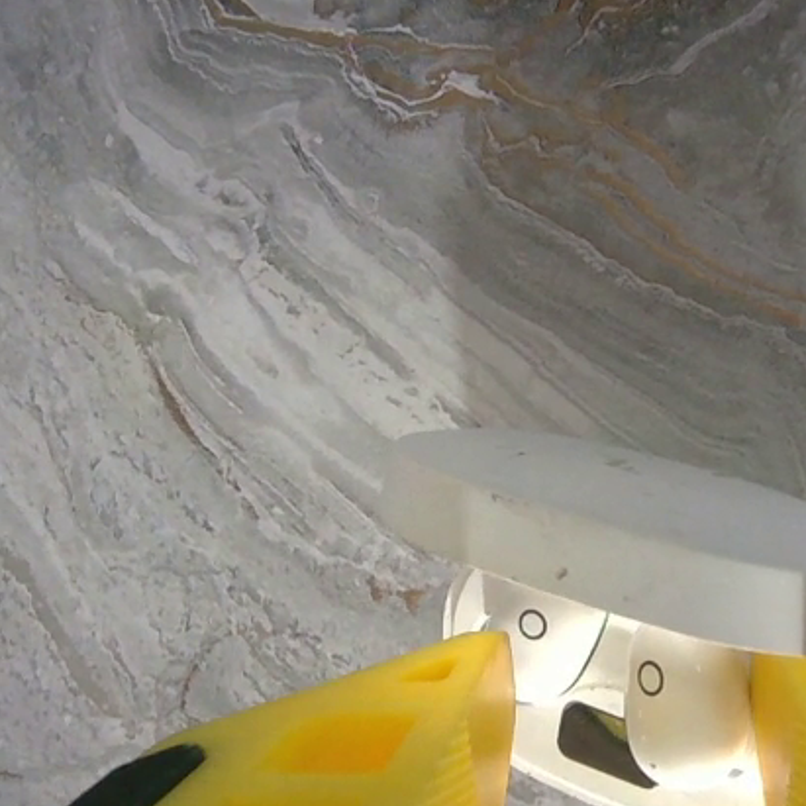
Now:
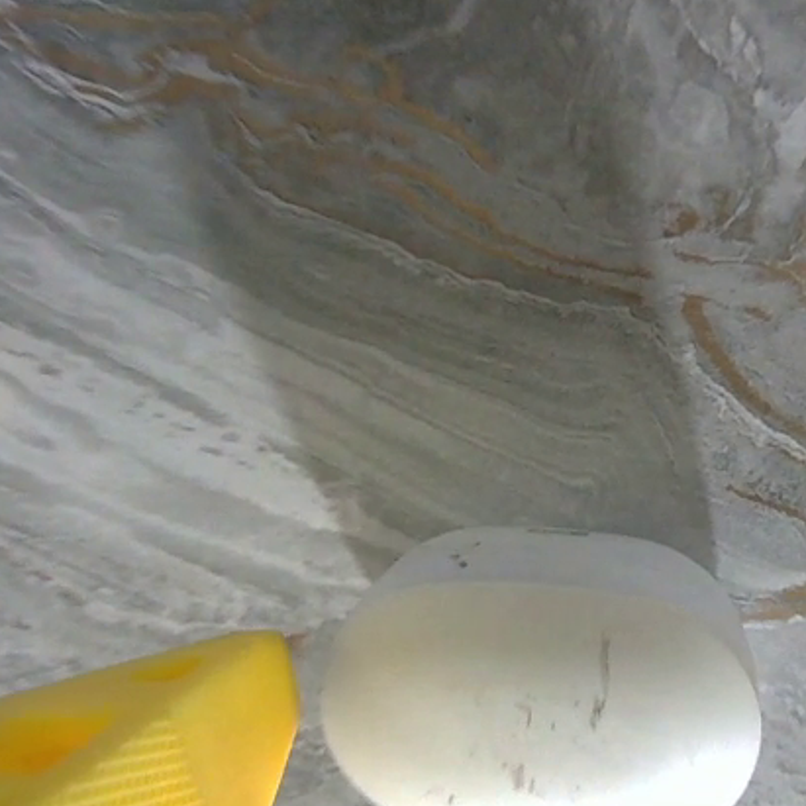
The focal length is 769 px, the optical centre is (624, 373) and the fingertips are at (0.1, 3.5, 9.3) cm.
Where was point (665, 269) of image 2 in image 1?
out of view
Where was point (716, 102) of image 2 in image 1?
out of view
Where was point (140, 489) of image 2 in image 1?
[330, 424]
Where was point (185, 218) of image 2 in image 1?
[428, 202]
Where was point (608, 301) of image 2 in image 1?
[767, 319]
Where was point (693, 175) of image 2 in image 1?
out of view
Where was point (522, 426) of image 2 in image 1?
[664, 426]
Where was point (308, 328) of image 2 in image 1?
[499, 306]
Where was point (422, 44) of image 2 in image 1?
[647, 80]
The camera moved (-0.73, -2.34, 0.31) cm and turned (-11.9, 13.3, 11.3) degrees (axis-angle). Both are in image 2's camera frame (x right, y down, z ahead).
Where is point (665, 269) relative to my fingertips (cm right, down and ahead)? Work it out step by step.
Match in image 1: out of view, so can't triangulate
Depth by eye ≈ 11.0 cm
Right of the camera = (x − centre x) × depth / focal length = (665 − 624) × 11.0 / 769 = 0.6 cm
Down from the camera = (y − centre y) × depth / focal length = (269 − 373) × 11.0 / 769 = -1.5 cm
Offset = (right, down, depth) − fingertips = (0.6, -1.5, 11.0) − (0.1, 3.5, 9.3) = (0.5, -5.0, 1.7) cm
Would the fingertips close on that exact spot? no
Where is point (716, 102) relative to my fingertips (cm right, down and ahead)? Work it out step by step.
Match in image 1: out of view, so can't triangulate
Depth by eye ≈ 10.5 cm
Right of the camera = (x − centre x) × depth / focal length = (716 − 624) × 10.5 / 769 = 1.3 cm
Down from the camera = (y − centre y) × depth / focal length = (102 − 373) × 10.5 / 769 = -3.7 cm
Offset = (right, down, depth) − fingertips = (1.3, -3.7, 10.5) − (0.1, 3.5, 9.3) = (1.2, -7.2, 1.2) cm
Would the fingertips close on that exact spot? no
